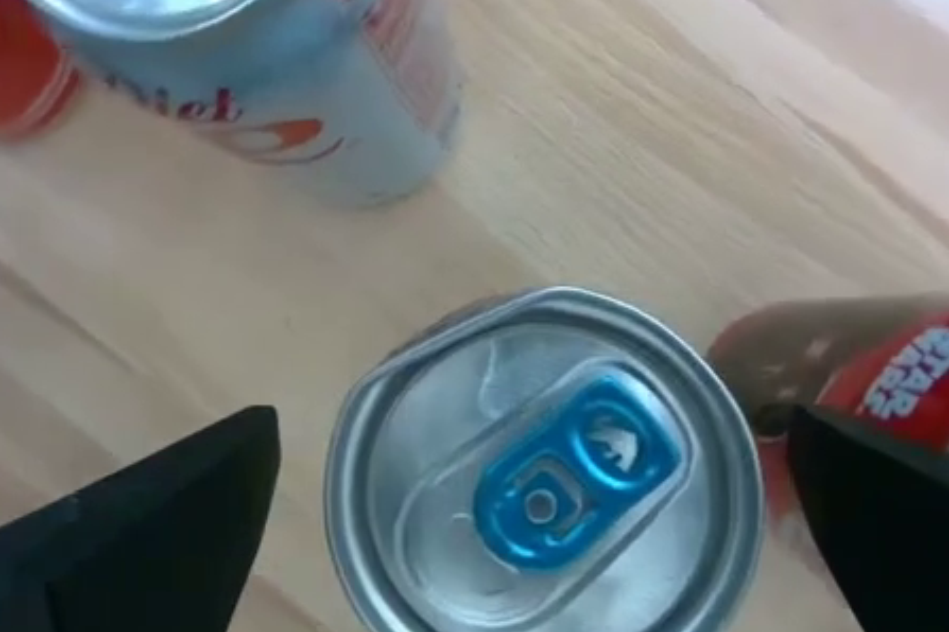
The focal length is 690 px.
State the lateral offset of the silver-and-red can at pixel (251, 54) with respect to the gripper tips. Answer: Left by 46 millimetres
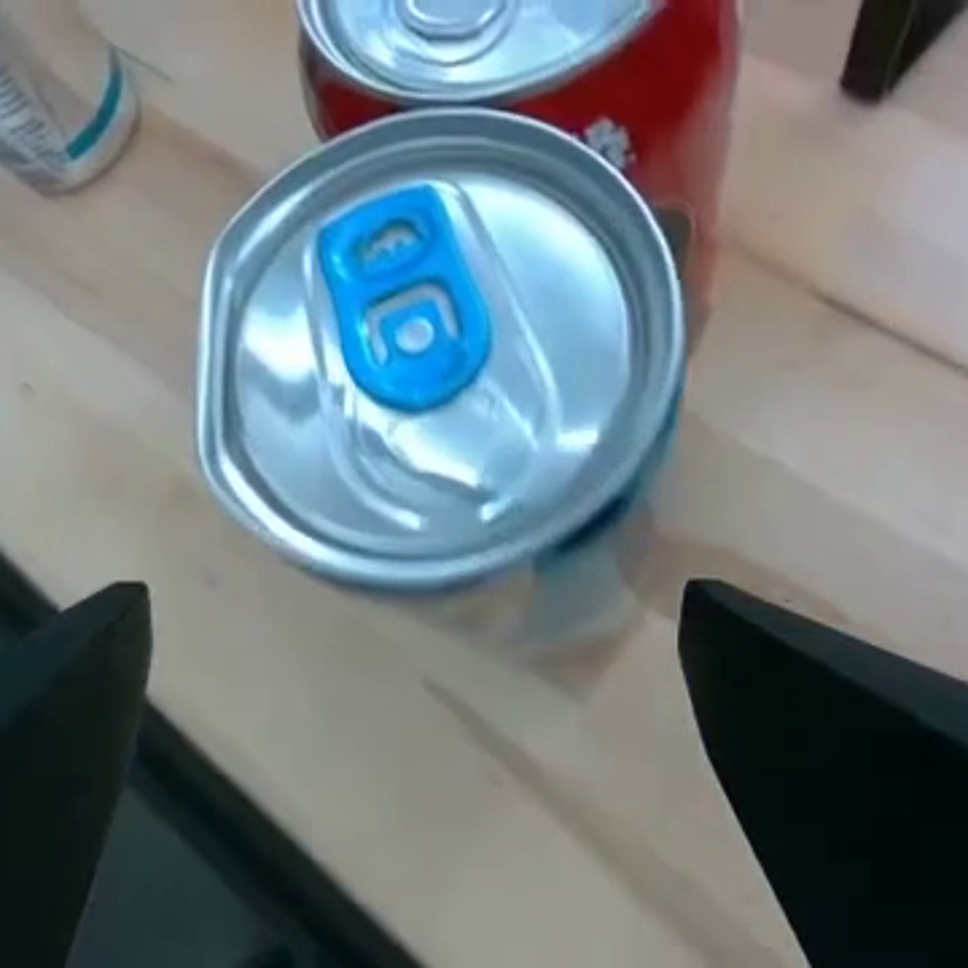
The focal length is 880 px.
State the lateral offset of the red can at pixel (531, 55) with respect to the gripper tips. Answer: Right by 12 millimetres
